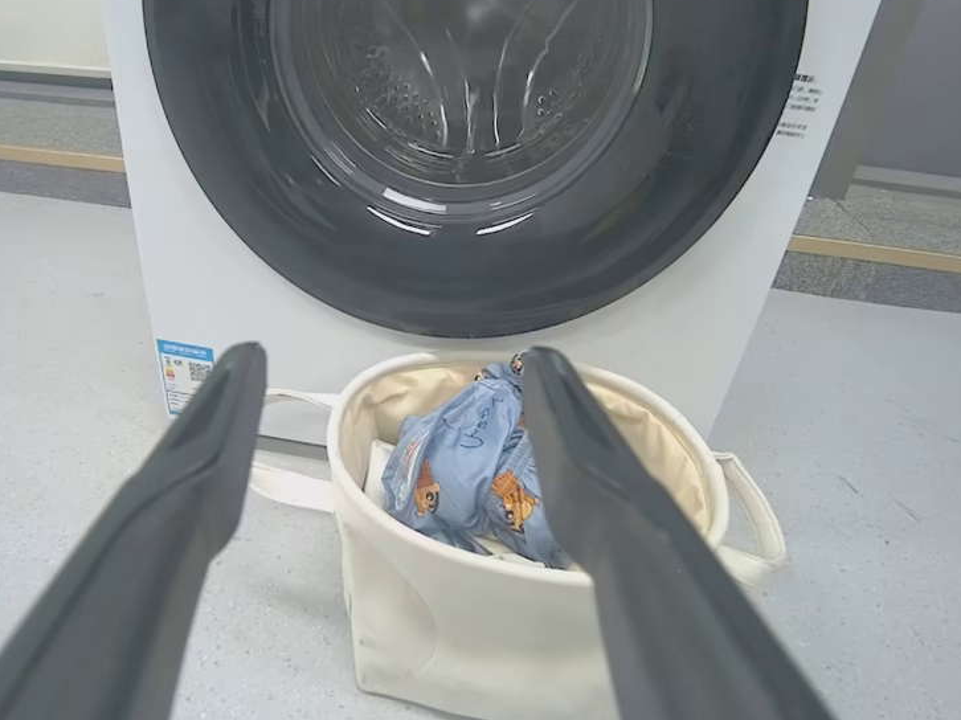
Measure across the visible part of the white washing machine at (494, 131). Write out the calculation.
True span: about 59.9 cm
Edge pixels: (122, 131), (829, 131)
Span in pixels = 829 - 122 = 707 px
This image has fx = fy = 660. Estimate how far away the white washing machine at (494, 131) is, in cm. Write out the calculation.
Distance = focal length * true span / span in pixels = 660 * 59.9 / 707 = 55.9 cm
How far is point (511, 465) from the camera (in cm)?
51.2
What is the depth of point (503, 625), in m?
0.47
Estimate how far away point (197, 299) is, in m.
0.70
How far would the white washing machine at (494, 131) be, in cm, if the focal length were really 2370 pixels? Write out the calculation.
Distance = focal length * true span / span in pixels = 2370 * 59.9 / 707 = 200.8 cm
